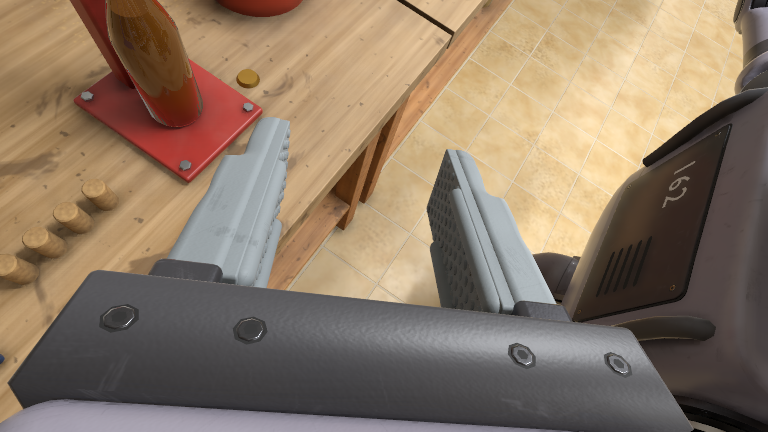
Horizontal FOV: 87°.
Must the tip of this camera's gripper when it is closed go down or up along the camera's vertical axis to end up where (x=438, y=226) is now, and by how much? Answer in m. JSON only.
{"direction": "down", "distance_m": 0.022}

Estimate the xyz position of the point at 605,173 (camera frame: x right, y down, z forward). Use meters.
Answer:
(0.959, -0.184, 1.752)

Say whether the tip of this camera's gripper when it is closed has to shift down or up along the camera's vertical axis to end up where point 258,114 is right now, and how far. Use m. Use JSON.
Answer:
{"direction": "up", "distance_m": 0.118}

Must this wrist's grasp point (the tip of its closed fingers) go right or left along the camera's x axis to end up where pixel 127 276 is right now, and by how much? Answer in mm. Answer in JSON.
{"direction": "left", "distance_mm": 32}

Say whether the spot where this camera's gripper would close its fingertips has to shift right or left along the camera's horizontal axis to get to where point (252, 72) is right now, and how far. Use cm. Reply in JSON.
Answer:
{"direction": "left", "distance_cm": 17.7}

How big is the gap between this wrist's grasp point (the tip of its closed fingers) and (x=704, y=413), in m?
0.337

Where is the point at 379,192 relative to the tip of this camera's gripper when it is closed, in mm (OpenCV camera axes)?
(-9, -69, 1358)

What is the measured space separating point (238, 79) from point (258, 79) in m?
0.027

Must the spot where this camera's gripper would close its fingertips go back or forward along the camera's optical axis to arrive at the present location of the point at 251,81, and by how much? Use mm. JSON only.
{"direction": "forward", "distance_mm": 410}

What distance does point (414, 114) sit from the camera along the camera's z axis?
4.592 ft

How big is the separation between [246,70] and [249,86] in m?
0.025

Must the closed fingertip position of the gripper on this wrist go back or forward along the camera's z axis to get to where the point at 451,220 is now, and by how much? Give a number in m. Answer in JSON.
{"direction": "back", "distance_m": 0.021}

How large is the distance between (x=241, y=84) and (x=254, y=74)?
0.024m

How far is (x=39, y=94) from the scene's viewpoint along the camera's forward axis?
50.3 cm

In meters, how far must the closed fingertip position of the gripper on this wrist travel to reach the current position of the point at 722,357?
0.293

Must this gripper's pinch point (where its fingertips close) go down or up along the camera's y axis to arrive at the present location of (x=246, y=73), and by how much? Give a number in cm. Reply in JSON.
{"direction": "up", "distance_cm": 18.1}

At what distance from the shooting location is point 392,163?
5.146 feet

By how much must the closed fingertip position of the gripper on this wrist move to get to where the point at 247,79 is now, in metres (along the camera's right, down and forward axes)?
(-0.182, -0.171, 0.410)

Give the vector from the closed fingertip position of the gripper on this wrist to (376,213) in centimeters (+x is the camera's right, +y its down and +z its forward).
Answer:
(-2.0, 0.9, 132.3)

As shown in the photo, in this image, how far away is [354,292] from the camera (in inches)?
53.21
